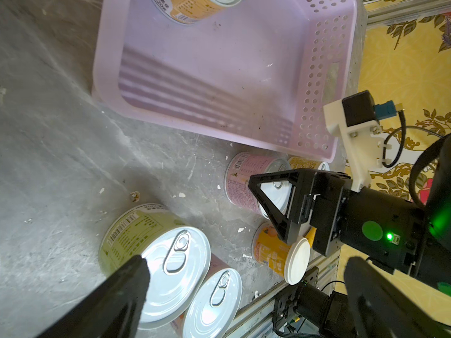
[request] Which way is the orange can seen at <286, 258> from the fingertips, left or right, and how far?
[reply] That's 63 millimeters right.
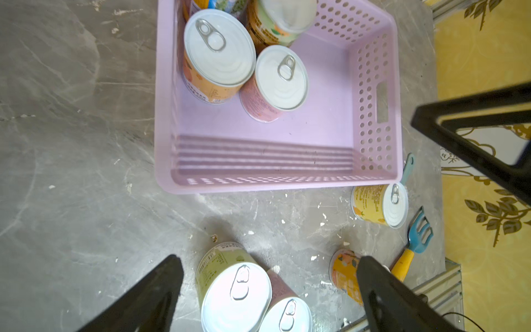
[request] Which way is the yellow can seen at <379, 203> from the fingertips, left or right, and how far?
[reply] That's 189 millimeters right.
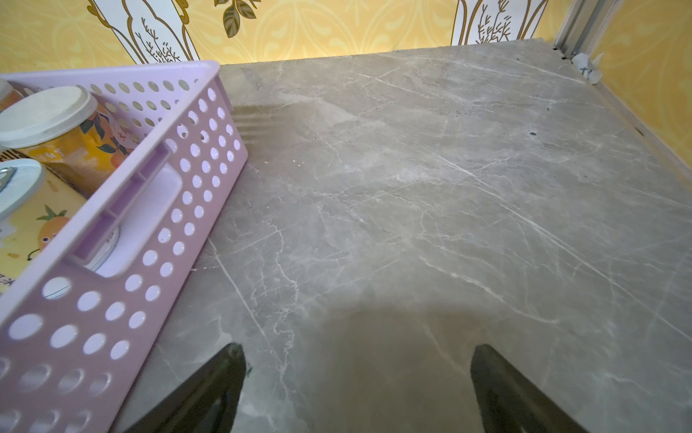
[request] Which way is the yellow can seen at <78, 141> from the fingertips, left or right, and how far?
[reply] That's 224 millimeters left.
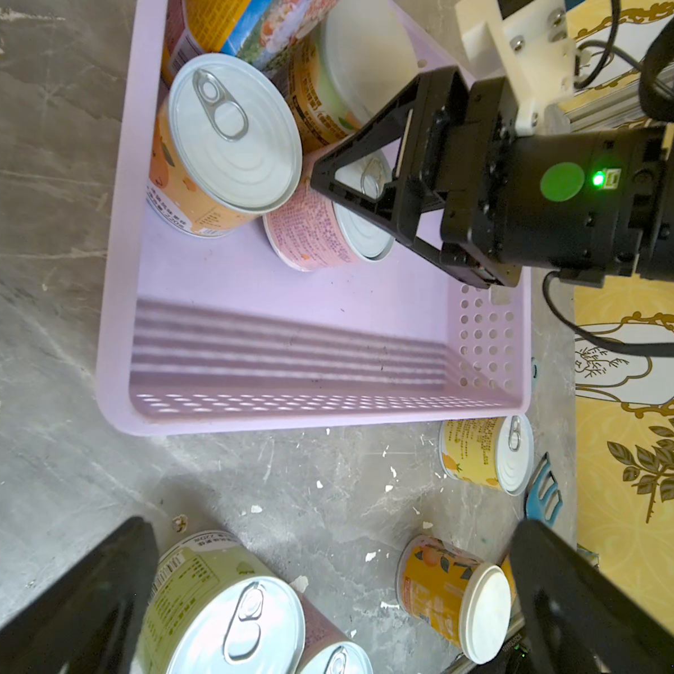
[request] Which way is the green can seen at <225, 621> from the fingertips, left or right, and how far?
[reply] That's 49 millimeters left.
